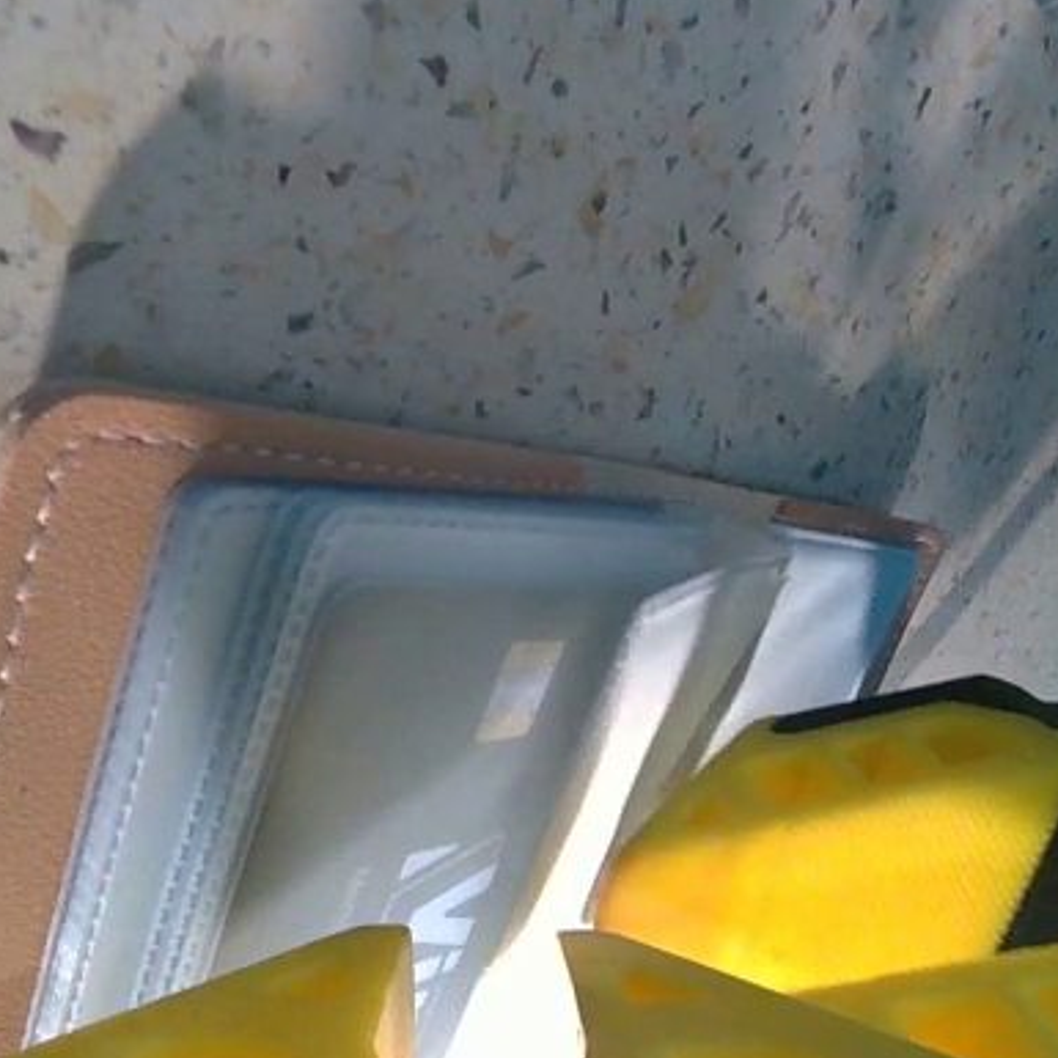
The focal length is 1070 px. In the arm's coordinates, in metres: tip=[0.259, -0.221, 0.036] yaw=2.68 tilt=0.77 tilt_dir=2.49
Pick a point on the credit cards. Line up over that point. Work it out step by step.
Credit cards: pixel (441, 732)
Spot straight below the gripper: (368, 880)
Error right in the picture ≈ 0.009 m
Error up in the picture ≈ 0.013 m
Picture right, in the arm's axes = (cos(yaw), sin(yaw)) = (cos(2.68), sin(2.68)) = (-0.895, 0.445)
Picture up, in the arm's axes = (-sin(yaw), cos(yaw)) = (-0.445, -0.895)
Move = error right * picture right + error up * picture up = 0.009 * (-0.895, 0.445) + 0.013 * (-0.445, -0.895) = (-0.014, -0.008) m
Goal = tip + move = (0.259, -0.221) + (-0.014, -0.008) = (0.245, -0.229) m
Length of the move = sqrt((-0.014)^2 + (-0.008)^2) = 0.016 m
Already lined up (within 0.02 m)? 0.016 < 0.02, so yes
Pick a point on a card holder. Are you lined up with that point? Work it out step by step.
Card holder: pixel (28, 649)
Spot straight below the gripper: (368, 880)
Error right in the picture ≈ -0.023 m
Error up in the picture ≈ 0.037 m
Picture right, in the arm's axes = (cos(yaw), sin(yaw)) = (cos(2.68), sin(2.68)) = (-0.895, 0.445)
Picture up, in the arm's axes = (-sin(yaw), cos(yaw)) = (-0.445, -0.895)
Move = error right * picture right + error up * picture up = -0.023 * (-0.895, 0.445) + 0.037 * (-0.445, -0.895) = (0.004, -0.043) m
Goal = tip + move = (0.259, -0.221) + (0.004, -0.043) = (0.263, -0.264) m
Length of the move = sqrt(0.004^2 + (-0.043)^2) = 0.043 m
Lined up (within 0.02 m)? 0.043 >= 0.02, so no
